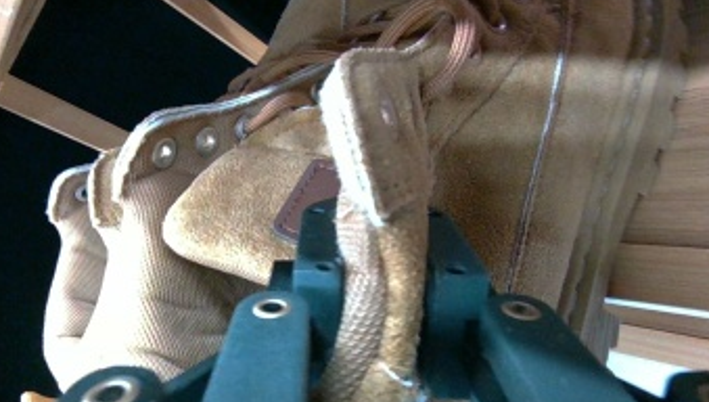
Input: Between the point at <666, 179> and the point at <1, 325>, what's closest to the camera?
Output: point at <666, 179>
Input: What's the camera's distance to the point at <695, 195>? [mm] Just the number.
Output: 155
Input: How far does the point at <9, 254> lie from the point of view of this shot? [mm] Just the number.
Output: 885
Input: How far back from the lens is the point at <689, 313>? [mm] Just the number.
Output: 145
